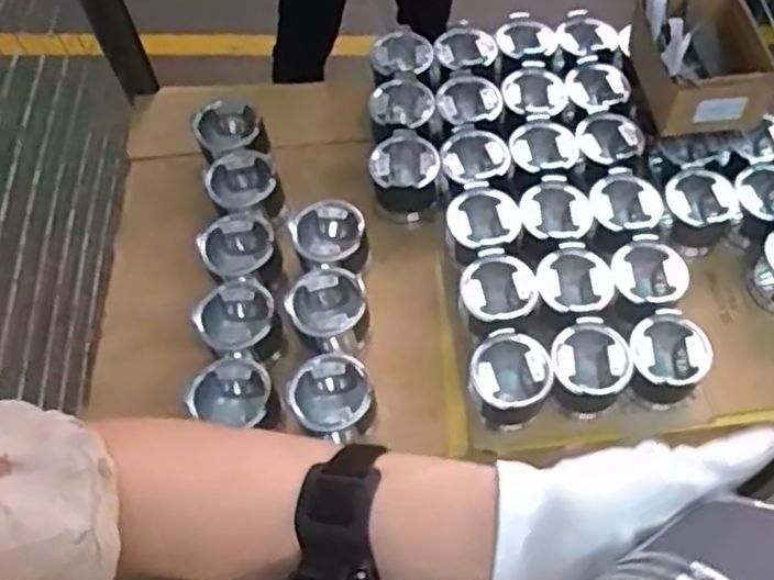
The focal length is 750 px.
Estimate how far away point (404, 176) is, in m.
1.05
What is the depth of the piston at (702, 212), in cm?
107.7
